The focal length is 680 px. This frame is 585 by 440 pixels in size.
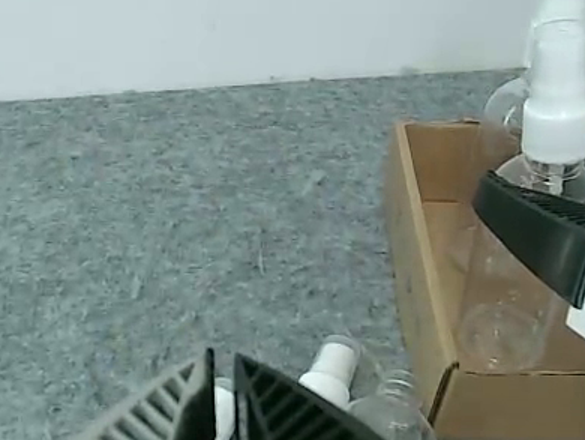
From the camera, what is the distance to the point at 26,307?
31.9 centimetres

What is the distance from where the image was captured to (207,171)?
404mm

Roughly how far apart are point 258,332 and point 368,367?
0.176ft

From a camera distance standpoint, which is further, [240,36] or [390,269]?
[240,36]

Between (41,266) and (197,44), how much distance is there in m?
0.20

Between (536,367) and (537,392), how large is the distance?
6.0 centimetres

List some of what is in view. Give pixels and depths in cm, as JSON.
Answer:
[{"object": "box wall", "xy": [563, 404], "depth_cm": 24.8}]

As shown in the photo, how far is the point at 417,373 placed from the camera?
0.28m

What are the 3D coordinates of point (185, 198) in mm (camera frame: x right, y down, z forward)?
(-61, -12, 383)

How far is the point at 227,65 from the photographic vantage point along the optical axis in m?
0.47

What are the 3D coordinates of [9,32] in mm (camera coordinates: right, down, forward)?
(-177, -117, 431)

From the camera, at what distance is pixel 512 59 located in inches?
20.28

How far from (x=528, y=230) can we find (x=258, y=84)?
299 millimetres

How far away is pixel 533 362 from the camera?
293mm

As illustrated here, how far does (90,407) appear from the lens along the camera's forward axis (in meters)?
0.28

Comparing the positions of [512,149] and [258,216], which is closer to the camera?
[512,149]

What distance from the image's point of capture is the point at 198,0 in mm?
442

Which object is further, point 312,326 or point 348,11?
point 348,11
